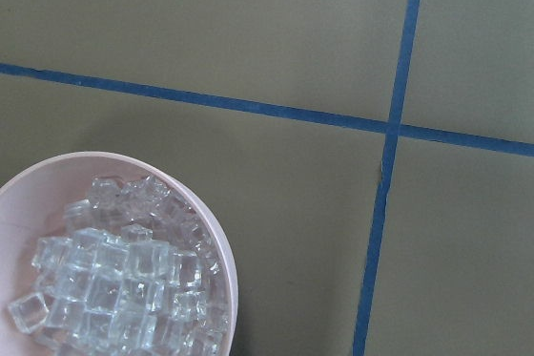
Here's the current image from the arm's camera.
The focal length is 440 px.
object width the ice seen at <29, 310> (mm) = 26
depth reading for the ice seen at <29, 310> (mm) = 335
